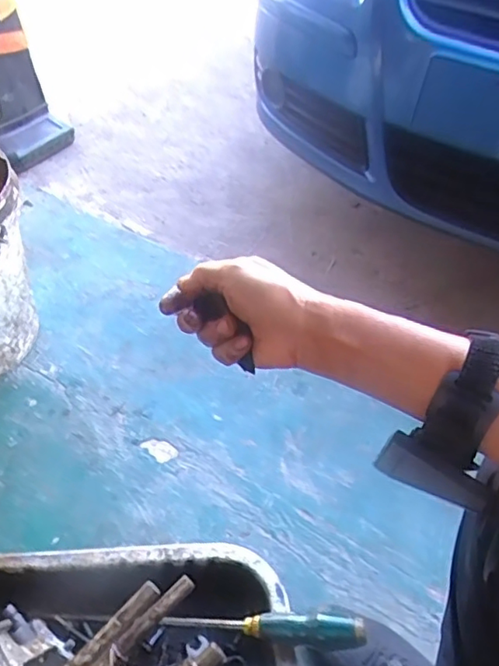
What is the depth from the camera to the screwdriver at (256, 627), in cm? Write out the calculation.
Edges: (164, 618), (363, 644)
Physical size across the line of sight ≈ 21.2 cm
Size in pixels = √((363 − 164)² + (644 − 618)²) = 201 px
Focal length ≈ 570 px
Depth = focal length × physical size / size in pixels = 570 × 21.2 / 201 = 60.1 cm
